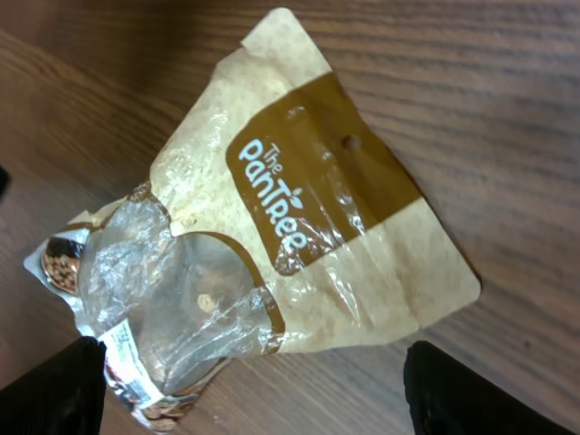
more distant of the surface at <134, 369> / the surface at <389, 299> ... The surface at <134, 369>.
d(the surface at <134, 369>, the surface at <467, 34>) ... 228 millimeters.
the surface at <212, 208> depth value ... 187 millimeters.
